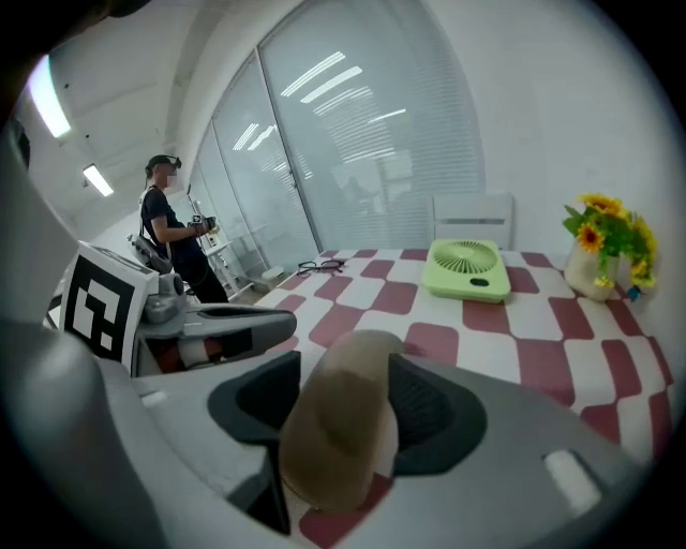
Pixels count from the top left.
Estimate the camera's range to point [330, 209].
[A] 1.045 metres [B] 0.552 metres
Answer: [A]
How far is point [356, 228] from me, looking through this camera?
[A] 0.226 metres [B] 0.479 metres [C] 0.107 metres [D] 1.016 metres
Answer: [D]
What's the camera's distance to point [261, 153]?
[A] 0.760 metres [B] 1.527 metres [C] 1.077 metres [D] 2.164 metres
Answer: [C]
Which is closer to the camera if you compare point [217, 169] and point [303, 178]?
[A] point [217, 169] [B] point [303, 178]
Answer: [B]
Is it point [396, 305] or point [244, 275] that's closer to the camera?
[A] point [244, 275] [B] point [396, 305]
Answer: [B]
